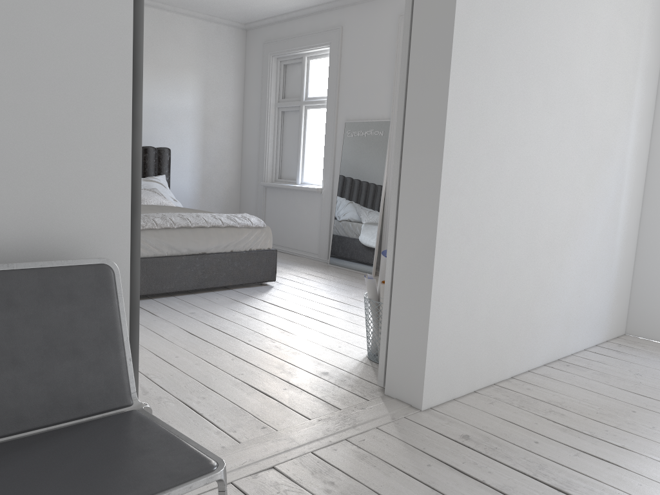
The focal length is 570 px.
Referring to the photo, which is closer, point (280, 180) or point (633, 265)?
point (633, 265)

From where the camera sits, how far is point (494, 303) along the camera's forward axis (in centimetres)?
283

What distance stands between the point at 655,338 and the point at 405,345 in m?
2.32

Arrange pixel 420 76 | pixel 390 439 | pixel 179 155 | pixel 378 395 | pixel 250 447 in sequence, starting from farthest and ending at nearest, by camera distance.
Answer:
pixel 179 155, pixel 378 395, pixel 420 76, pixel 390 439, pixel 250 447

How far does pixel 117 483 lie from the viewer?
1.04 metres

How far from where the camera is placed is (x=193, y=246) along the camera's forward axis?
4.38 meters

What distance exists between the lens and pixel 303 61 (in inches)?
262

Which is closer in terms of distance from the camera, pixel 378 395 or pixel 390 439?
pixel 390 439

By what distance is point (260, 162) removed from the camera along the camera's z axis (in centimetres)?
722

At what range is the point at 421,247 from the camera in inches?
98.6

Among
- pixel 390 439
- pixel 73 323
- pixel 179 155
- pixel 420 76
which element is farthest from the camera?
pixel 179 155

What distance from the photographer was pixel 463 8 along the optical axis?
7.70 ft

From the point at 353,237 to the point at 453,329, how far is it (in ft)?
11.0

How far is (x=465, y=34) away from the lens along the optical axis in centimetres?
238

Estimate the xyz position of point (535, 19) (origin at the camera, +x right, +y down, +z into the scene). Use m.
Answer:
(0.98, -1.08, 2.72)

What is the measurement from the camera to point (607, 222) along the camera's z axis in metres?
3.60

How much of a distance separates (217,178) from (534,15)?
207 inches

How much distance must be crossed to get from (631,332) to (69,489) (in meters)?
3.99

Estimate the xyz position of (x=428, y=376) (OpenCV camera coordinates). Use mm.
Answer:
(437, 580, 2539)

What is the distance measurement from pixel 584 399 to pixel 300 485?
5.28 ft

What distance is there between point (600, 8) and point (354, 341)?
2347mm

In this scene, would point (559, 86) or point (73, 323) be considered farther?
point (559, 86)

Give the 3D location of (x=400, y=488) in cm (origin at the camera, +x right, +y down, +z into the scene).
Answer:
(24, 81, 191)
